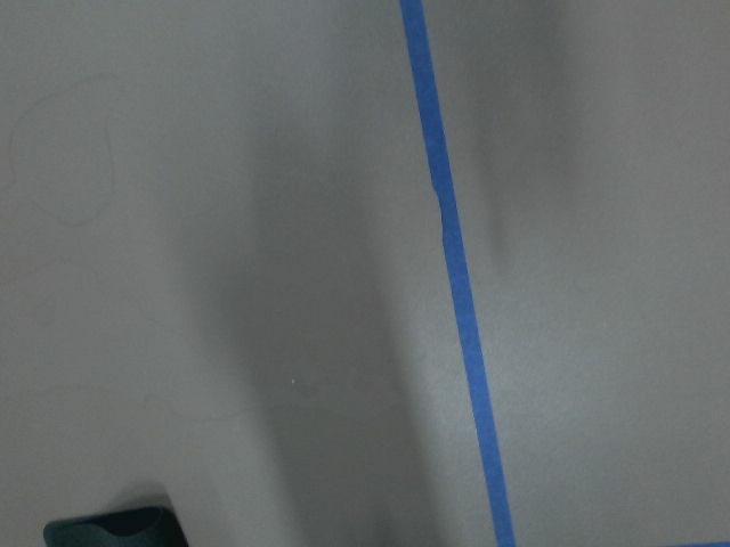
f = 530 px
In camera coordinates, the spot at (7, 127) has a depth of 28 centimetres.
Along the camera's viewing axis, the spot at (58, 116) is 28 centimetres out.
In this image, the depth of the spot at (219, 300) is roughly 29 centimetres.
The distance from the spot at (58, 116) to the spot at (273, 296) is 15 centimetres.
